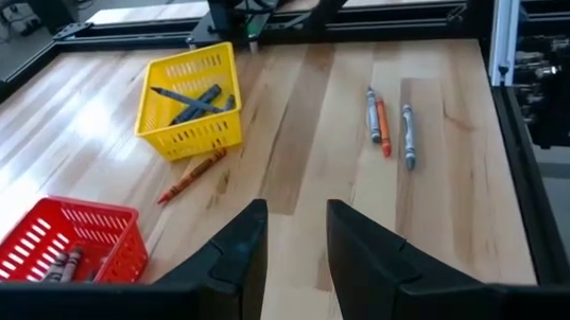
* **the spot at pixel [383, 276] to the spot at pixel [298, 43] straight line (cm):** 51
* **the spot at pixel [150, 22] camera range (cm):** 65
* **lens-to-spot at pixel [246, 261] distance (cm):** 7
